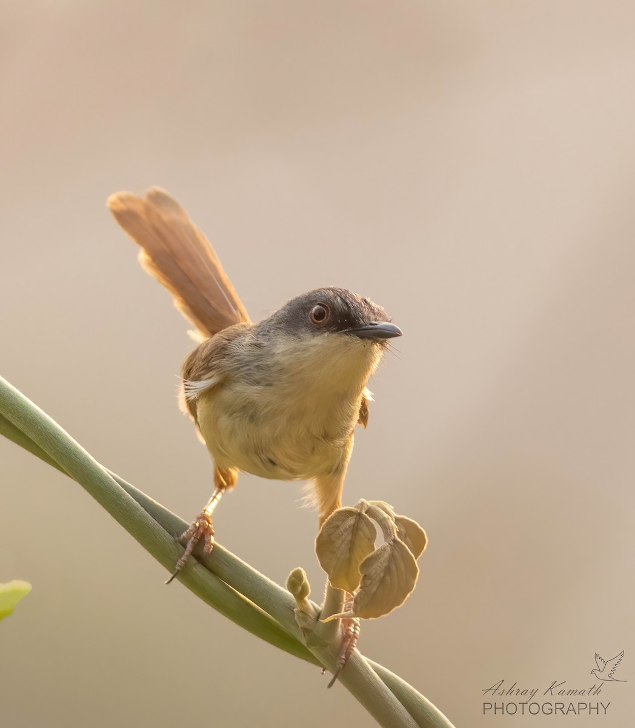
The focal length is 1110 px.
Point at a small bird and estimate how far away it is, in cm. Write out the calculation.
Pixel: (261, 364)
Edges: (148, 193), (340, 505)
Span in the image = √((340 − 148)² + (505 − 193)²) = 366 px
Physical span ≈ 8.6 cm
Depth = focal length × physical span / span in the image = 1110 × 8.6 / 366 = 26.1 cm
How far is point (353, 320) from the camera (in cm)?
25.0
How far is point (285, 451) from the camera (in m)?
0.251
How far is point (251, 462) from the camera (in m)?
0.256
